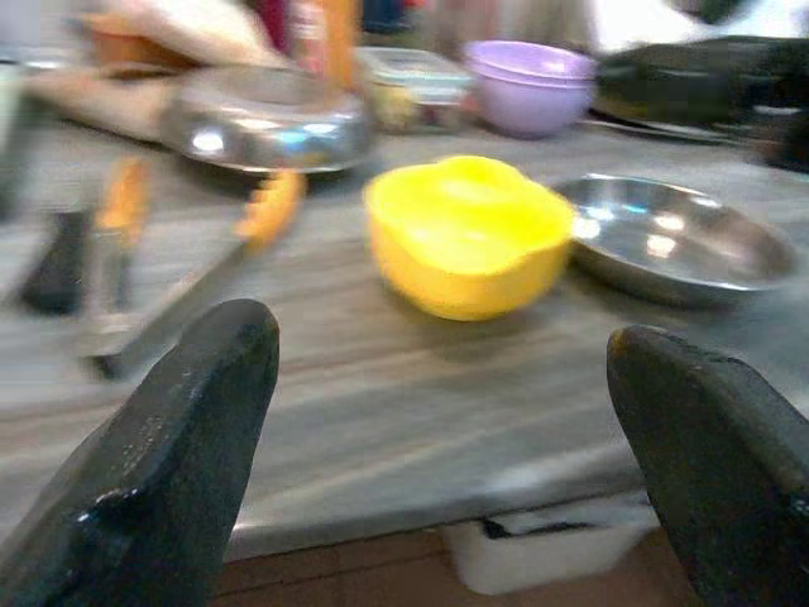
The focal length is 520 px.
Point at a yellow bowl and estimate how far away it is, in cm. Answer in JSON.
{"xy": [470, 239], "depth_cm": 29.2}
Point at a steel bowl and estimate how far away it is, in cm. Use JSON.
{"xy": [248, 119], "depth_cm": 34.9}
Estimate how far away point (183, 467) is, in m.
0.06
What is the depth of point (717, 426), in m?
0.07
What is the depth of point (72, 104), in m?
0.43
